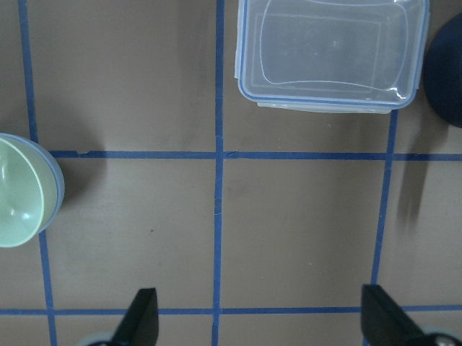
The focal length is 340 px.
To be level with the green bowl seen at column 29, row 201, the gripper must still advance 29 cm.
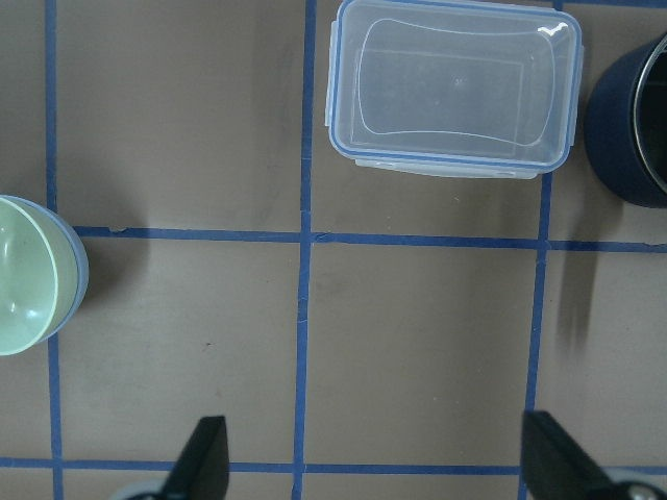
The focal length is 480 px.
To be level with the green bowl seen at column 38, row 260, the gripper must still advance 30 cm.
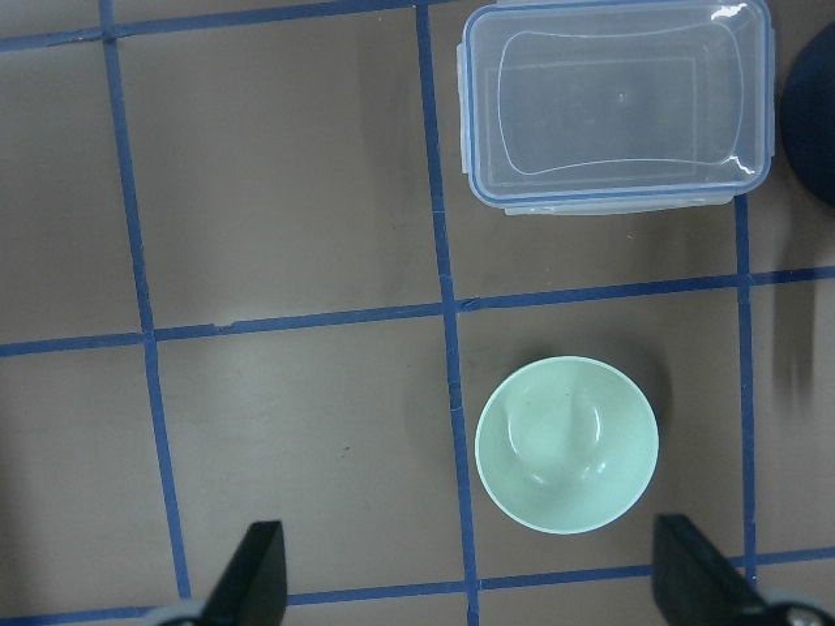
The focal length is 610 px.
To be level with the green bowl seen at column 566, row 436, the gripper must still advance 33 cm.
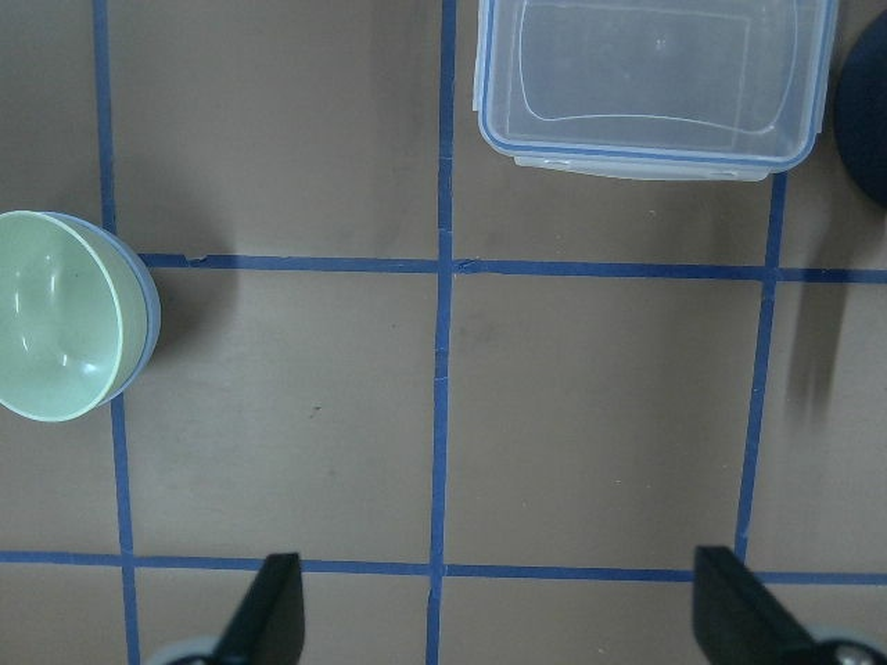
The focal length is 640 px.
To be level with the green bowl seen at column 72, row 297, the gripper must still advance 31 cm.
